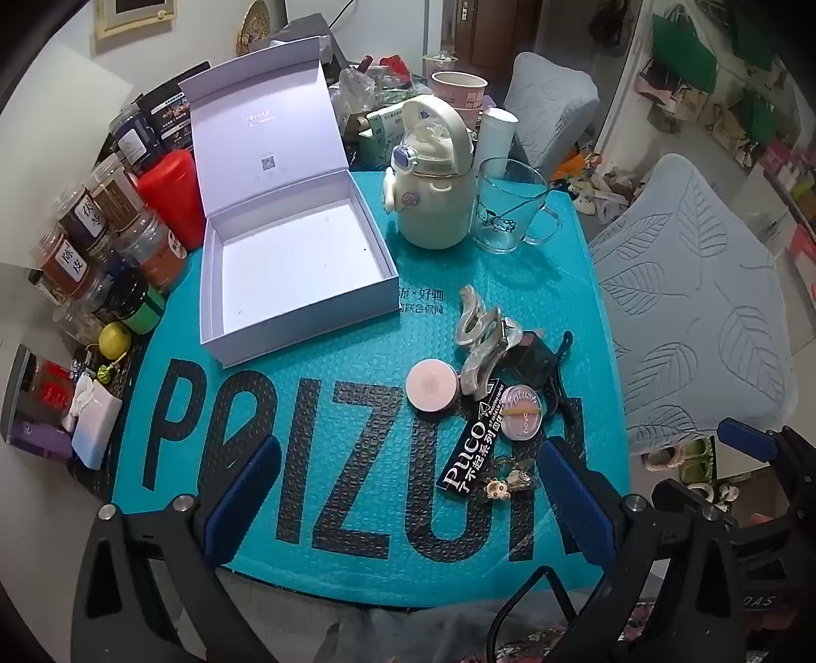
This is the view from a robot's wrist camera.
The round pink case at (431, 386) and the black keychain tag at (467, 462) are 3.1 inches apart.
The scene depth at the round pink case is 11.5 inches.
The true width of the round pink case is 2.0 inches.
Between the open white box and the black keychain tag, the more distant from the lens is the open white box.
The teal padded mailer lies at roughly 12.1 inches from the camera.
